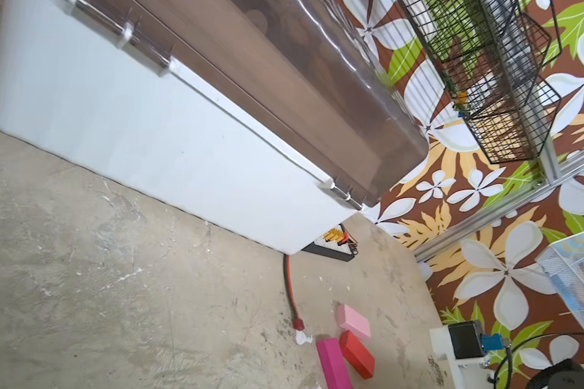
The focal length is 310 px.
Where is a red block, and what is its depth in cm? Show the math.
Position in the image: (356, 353)
Edges: (341, 336), (373, 374)
Apparent span = √((373 − 341)² + (374 − 336)²) = 50 px
Actual span ≈ 6.7 cm
Depth = focal length × actual span / apparent span = 310 × 6.7 / 50 = 41.5 cm
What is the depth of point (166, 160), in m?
0.266
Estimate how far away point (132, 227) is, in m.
0.275
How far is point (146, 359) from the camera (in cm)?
23.2
